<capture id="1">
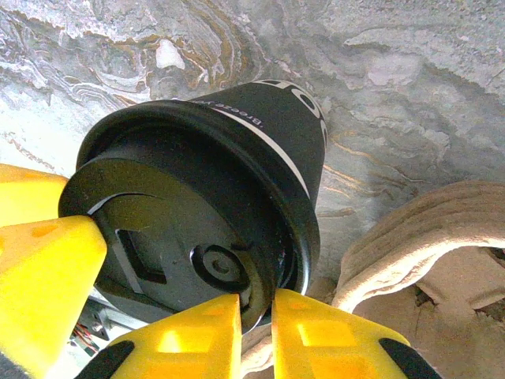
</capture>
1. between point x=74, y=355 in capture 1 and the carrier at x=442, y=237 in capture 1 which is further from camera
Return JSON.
{"result": "point x=74, y=355 in capture 1"}
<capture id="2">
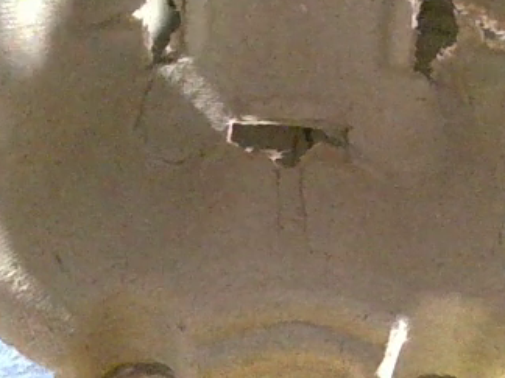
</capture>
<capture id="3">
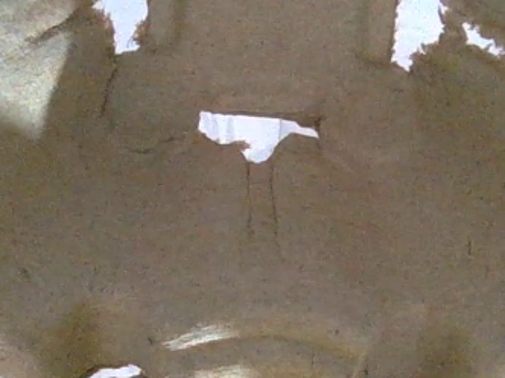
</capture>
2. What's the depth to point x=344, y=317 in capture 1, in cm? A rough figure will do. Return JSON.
{"result_cm": 7}
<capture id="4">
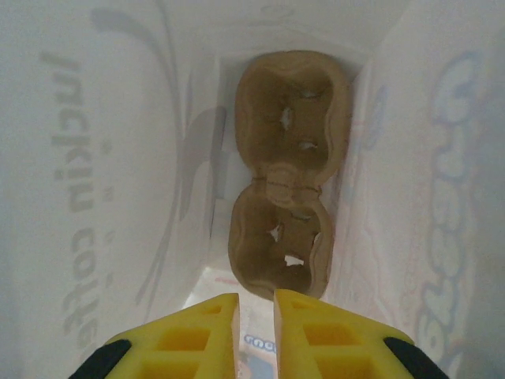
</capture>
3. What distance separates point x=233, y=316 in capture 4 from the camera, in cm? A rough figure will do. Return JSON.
{"result_cm": 8}
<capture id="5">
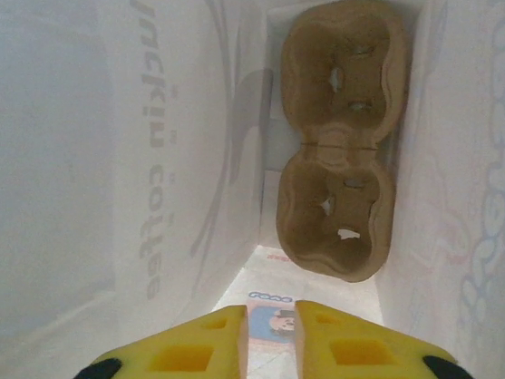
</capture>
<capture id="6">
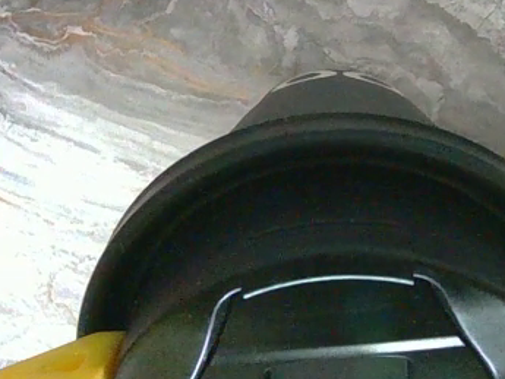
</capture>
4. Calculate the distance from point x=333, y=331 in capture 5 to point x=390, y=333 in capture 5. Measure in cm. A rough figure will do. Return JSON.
{"result_cm": 1}
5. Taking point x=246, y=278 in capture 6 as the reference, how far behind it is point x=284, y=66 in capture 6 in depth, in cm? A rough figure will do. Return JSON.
{"result_cm": 15}
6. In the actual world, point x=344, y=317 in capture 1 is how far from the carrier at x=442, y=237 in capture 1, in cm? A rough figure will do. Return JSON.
{"result_cm": 6}
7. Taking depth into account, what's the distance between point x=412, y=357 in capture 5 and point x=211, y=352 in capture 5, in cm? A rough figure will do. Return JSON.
{"result_cm": 4}
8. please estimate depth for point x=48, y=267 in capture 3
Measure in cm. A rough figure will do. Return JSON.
{"result_cm": 9}
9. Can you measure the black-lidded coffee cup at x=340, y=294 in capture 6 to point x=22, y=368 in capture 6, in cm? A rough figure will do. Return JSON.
{"result_cm": 5}
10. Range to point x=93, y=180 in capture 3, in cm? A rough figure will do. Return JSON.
{"result_cm": 10}
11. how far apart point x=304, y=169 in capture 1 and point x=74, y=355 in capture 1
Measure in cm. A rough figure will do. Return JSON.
{"result_cm": 61}
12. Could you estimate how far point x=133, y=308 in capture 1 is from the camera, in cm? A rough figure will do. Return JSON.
{"result_cm": 11}
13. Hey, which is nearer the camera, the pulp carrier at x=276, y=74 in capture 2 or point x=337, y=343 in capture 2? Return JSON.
{"result": "point x=337, y=343 in capture 2"}
